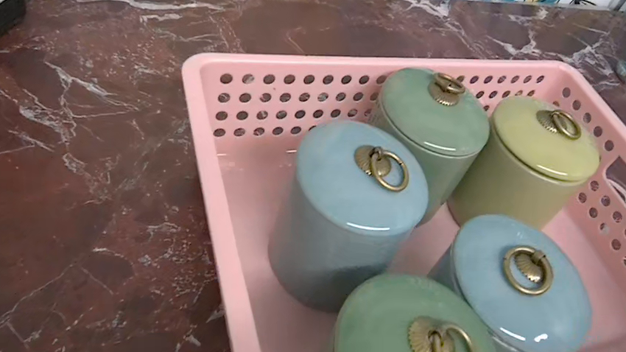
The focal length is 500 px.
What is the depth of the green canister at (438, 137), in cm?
32.9
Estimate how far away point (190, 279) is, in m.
0.309
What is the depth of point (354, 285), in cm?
29.6
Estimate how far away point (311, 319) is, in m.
0.311
